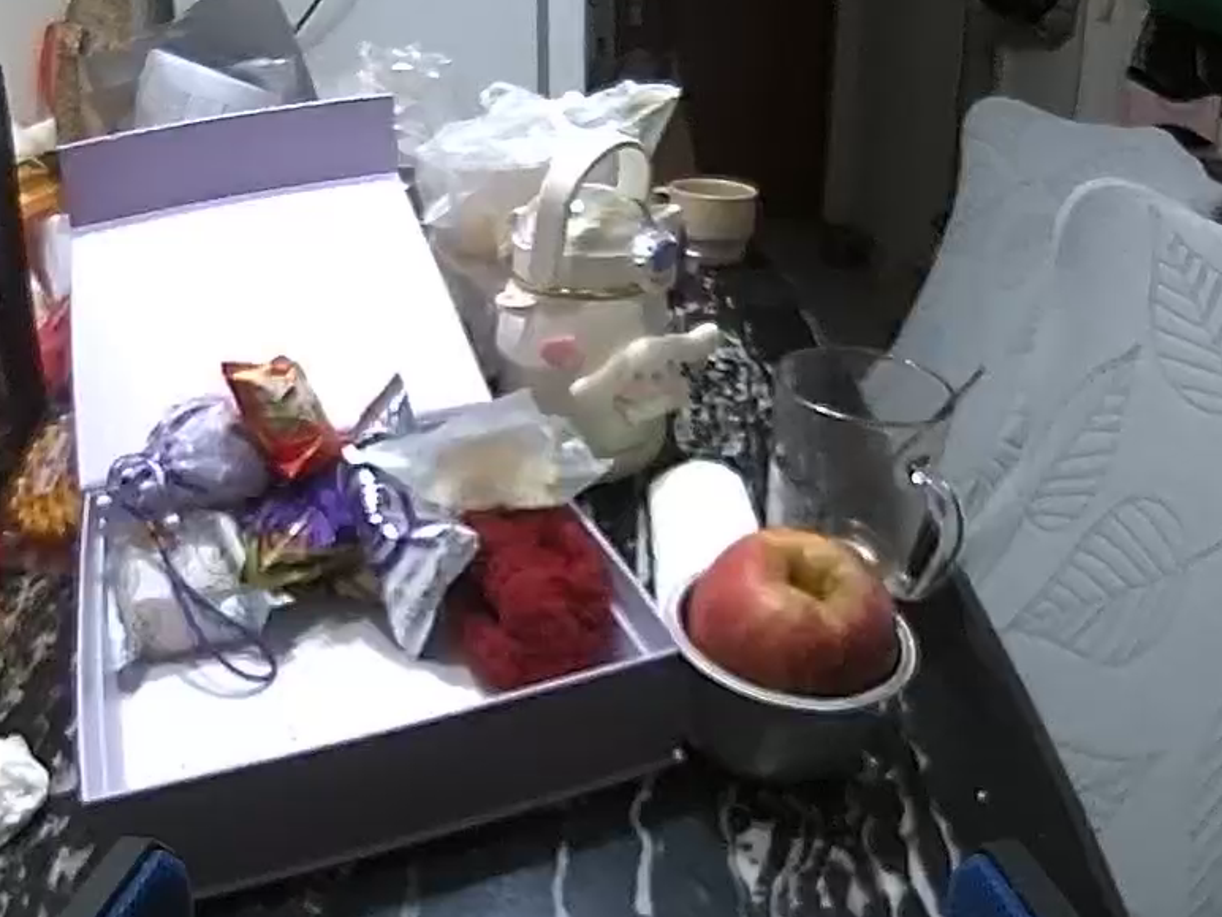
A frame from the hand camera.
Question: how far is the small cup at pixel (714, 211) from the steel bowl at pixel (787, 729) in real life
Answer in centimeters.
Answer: I get 68.0 cm.

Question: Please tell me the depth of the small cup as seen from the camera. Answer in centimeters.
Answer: It's 88.6 cm away.

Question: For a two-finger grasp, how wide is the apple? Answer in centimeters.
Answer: roughly 7.9 cm

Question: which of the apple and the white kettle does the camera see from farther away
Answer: The white kettle is deeper.

